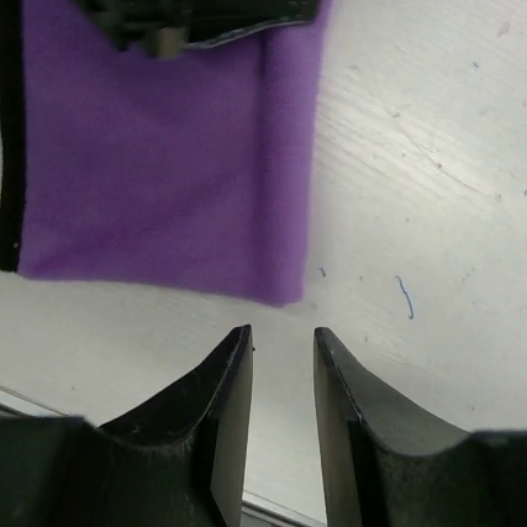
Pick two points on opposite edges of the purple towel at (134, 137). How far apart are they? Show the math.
Actual size ≈ 13.9 cm
Endpoints: (3, 136), (313, 140)
Apparent size = √((313 - 3)² + (140 - 136)²) = 310 px
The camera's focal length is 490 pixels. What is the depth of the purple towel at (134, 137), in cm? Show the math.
Distance = focal length · actual size / apparent size = 490 · 13.9 / 310 = 22.0 cm
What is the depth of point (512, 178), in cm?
23.8
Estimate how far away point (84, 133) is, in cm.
21.0
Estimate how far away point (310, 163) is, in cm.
22.1
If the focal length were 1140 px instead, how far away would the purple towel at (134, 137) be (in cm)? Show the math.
Distance = focal length · actual size / apparent size = 1140 · 13.9 / 310 = 51.1 cm
